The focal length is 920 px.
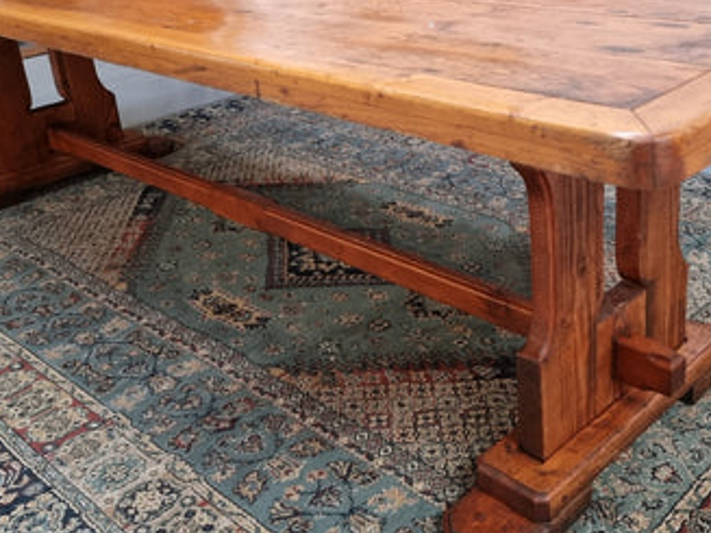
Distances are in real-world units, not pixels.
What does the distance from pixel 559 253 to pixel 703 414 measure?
489mm

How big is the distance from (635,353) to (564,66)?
0.55m

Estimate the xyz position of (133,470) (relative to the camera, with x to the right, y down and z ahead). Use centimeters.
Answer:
(-36, 33, 153)

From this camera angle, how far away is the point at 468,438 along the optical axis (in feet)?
4.98

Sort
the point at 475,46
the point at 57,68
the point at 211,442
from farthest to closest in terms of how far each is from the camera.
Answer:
the point at 57,68 > the point at 211,442 > the point at 475,46

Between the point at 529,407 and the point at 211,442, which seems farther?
the point at 211,442

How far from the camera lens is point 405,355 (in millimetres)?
1766

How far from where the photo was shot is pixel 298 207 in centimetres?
248

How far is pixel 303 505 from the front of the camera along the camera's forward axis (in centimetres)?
141

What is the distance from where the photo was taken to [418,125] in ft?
3.12

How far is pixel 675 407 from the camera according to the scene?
1543mm

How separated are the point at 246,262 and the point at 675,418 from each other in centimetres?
109

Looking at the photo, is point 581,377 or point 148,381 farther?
point 148,381

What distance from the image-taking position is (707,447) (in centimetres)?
144

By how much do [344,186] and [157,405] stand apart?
3.56 ft

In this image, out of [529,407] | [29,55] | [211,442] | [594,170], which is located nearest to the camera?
[594,170]

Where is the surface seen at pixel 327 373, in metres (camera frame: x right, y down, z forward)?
(-0.05, 0.20, 1.74)

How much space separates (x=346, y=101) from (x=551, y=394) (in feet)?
1.77

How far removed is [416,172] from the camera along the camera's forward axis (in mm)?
2651

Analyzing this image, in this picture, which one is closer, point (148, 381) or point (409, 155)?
point (148, 381)

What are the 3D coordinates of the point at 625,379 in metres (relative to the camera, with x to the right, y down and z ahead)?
(0.41, 0.17, 1.40)

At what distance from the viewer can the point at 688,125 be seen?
795 millimetres

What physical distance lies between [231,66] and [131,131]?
2.00 meters
